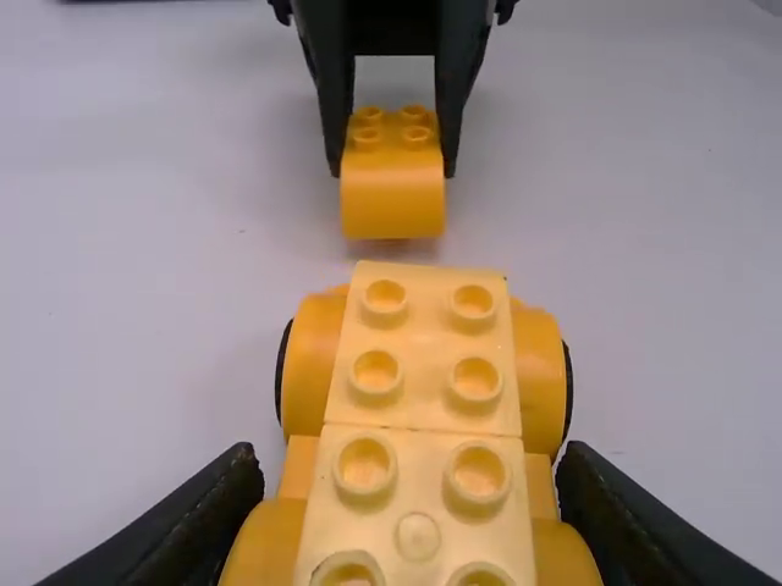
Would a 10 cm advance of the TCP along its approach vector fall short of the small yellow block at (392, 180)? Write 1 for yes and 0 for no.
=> 0
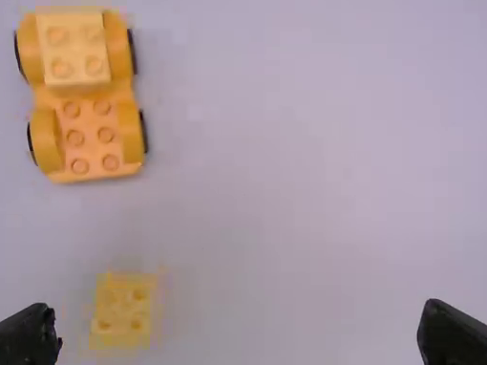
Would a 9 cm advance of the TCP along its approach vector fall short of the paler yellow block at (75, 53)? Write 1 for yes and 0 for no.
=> 1
